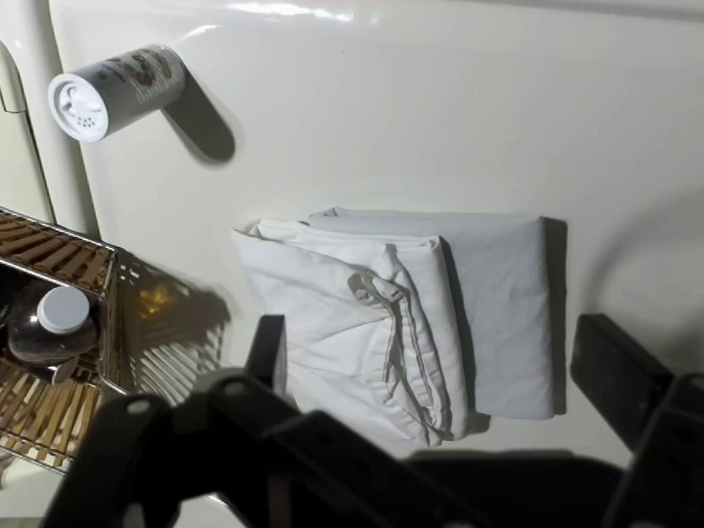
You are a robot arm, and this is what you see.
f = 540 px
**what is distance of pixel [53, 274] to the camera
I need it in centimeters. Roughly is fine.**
Somewhere near 39 cm.

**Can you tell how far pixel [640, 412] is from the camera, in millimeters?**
Close to 131 mm.

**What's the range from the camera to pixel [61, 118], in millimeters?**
321 mm.

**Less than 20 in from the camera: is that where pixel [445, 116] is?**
Yes.

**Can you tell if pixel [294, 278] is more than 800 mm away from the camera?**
No.

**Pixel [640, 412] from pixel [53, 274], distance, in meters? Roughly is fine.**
Around 0.39 m, point to point.

